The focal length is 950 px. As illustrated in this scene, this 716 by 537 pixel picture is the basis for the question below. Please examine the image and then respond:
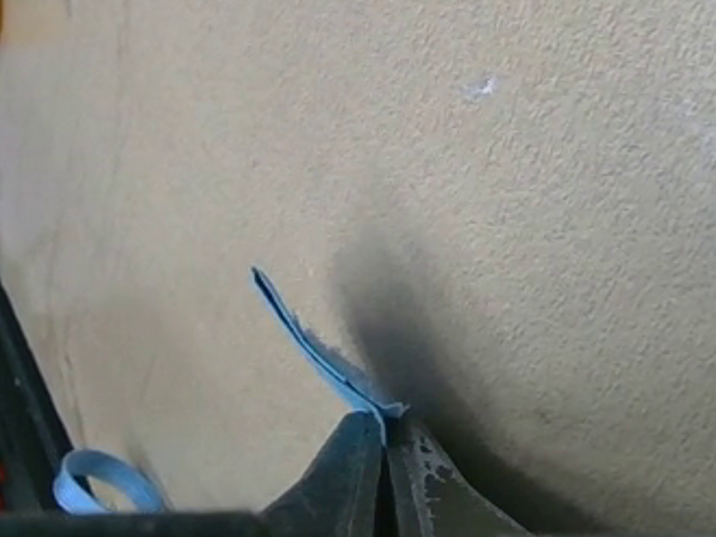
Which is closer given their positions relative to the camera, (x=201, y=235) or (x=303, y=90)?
(x=303, y=90)

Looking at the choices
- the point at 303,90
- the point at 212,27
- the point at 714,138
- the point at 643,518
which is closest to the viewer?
the point at 714,138

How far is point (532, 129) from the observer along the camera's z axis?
11.7 cm

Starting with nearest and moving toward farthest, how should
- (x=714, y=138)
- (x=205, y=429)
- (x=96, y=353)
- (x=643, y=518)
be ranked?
(x=714, y=138)
(x=643, y=518)
(x=205, y=429)
(x=96, y=353)

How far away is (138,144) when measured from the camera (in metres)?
0.244

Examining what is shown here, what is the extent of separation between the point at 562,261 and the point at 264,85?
0.267 ft

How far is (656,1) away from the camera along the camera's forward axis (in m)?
0.096

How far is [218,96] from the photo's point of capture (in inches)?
7.69

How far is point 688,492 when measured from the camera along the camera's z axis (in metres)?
0.107

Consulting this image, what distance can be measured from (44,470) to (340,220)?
0.899 feet

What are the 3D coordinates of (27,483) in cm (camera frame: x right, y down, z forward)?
(-13.2, 8.5, 39.2)

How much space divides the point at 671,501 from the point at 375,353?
62 mm

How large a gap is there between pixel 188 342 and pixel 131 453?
0.262 feet

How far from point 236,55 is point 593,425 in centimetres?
10.5

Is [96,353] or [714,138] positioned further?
[96,353]

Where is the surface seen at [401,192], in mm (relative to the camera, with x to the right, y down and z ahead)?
(7, -12, 144)

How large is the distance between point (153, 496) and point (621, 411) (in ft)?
0.651

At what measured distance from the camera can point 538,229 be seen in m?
0.120

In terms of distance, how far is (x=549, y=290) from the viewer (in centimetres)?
12.0

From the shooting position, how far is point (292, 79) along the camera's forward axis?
16.7 centimetres

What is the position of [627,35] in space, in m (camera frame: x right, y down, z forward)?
(0.030, -0.025, 0.100)

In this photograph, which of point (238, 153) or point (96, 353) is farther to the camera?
point (96, 353)

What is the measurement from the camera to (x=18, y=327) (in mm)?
421
